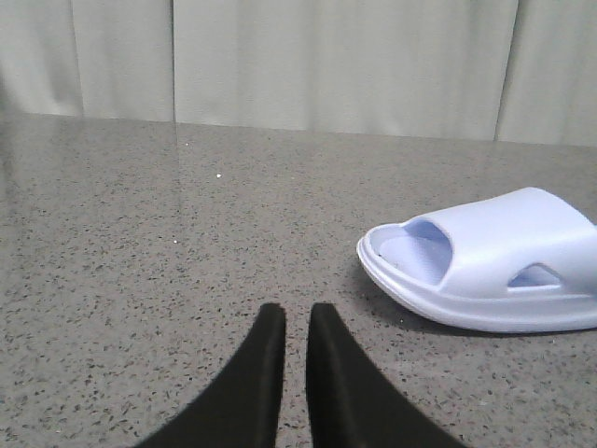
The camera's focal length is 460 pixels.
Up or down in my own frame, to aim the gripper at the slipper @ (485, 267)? Down
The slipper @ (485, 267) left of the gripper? Nope
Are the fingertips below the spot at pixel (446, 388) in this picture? Nope
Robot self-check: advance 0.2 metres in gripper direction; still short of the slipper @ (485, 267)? Nope
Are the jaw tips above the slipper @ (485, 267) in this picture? Nope
